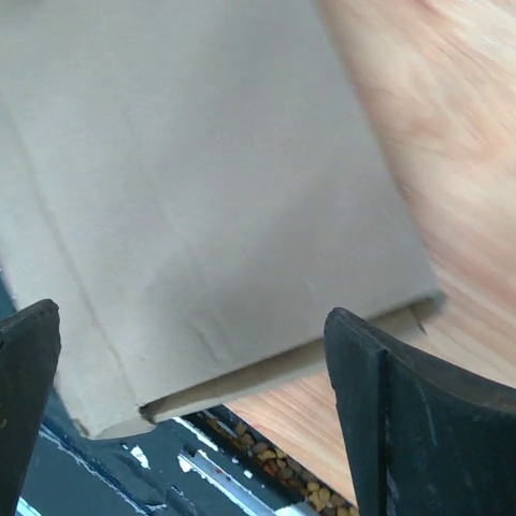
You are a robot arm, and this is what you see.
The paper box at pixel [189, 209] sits 19.6cm from the camera.
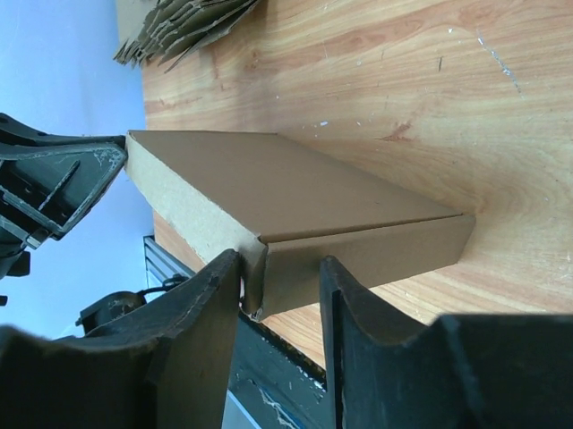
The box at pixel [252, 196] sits 18.1cm from the camera.
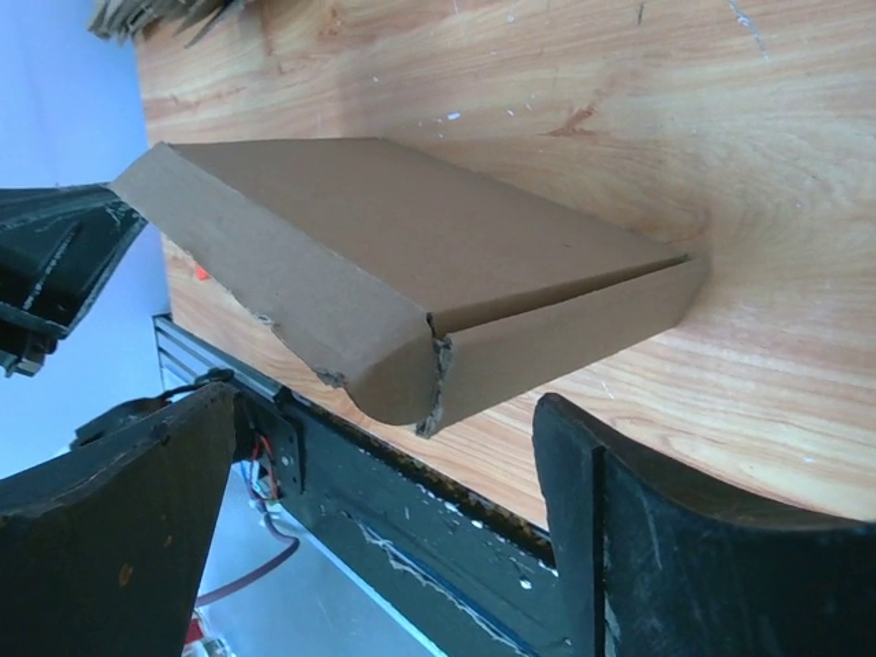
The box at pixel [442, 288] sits 15.7cm from the camera.
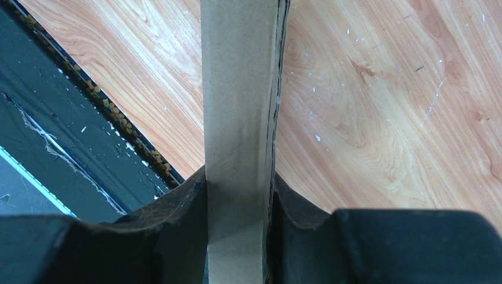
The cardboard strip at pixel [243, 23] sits 9.5cm from the camera.
